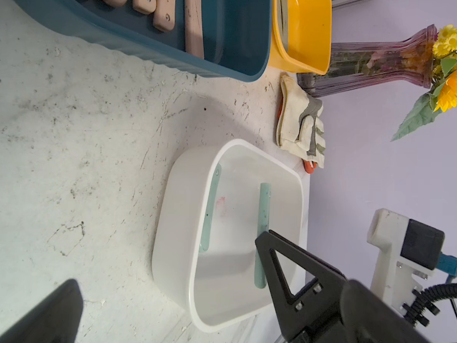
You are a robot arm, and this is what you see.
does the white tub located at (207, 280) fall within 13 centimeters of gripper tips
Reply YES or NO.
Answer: NO
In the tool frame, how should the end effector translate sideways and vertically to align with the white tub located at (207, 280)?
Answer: 1.0 centimeters to the left; 19.4 centimeters down
